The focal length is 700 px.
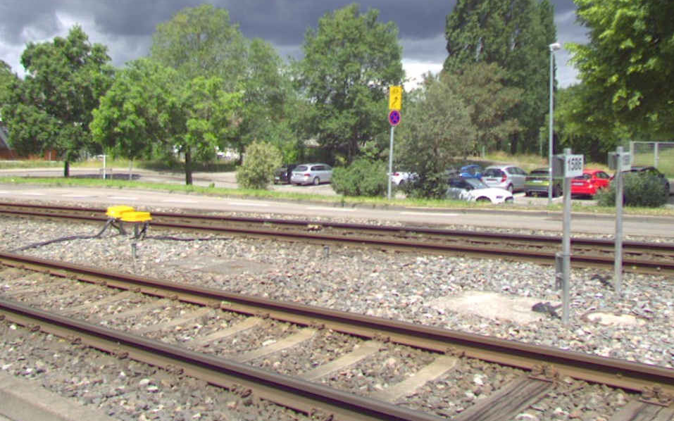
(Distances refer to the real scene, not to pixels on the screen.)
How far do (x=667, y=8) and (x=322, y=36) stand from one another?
40.7m

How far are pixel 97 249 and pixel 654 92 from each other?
13010 millimetres

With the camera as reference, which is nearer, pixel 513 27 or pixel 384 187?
pixel 384 187

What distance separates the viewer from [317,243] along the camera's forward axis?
10761 millimetres

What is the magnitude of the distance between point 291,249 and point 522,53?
58869 millimetres

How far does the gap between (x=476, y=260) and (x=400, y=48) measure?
4600cm

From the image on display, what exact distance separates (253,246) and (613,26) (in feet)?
31.5

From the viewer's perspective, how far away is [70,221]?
14.6m

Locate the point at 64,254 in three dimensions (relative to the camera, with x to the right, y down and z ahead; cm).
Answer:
(-403, 63, 1026)

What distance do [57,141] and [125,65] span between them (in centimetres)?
1601

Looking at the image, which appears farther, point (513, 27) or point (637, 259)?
point (513, 27)

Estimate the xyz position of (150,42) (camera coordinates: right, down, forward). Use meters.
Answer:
(-17.56, -15.33, 64.18)

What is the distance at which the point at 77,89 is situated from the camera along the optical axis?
5431cm

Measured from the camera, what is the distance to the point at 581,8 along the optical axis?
633 inches

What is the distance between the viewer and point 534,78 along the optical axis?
240ft

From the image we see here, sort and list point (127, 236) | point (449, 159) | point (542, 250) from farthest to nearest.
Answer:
point (449, 159), point (127, 236), point (542, 250)

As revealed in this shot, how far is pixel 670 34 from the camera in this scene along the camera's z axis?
1523 cm

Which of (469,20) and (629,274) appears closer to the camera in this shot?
(629,274)

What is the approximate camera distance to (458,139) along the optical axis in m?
27.8

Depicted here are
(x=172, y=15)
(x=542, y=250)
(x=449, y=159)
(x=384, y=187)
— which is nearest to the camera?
(x=542, y=250)

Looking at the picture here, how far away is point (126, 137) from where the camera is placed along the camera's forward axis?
120 ft

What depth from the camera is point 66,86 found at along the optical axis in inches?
2038

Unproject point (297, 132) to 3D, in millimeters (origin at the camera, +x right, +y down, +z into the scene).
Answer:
(-3023, -5744, 52442)
